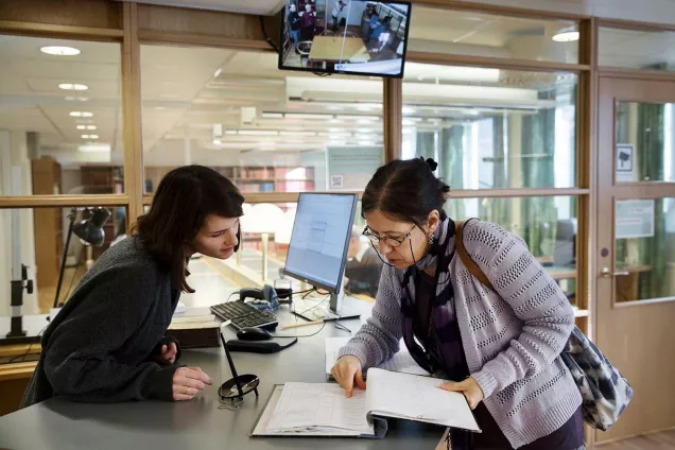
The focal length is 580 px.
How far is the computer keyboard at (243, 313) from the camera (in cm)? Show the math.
Opposite edges: (214, 305), (272, 329)
Actual size ≈ 23.4 cm
Size in pixels = √((272 - 214)² + (329 - 305)²) = 63 px
Distance from the camera = focal length · actual size / size in pixels = 580 · 23.4 / 63 = 215.4 cm
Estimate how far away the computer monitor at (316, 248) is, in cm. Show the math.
Opposite edges: (333, 193), (314, 286)
Actual size ≈ 36.1 cm
Size in pixels = √((333 - 314)² + (286 - 193)²) = 95 px
Distance from the camera = focal length · actual size / size in pixels = 580 · 36.1 / 95 = 220.4 cm
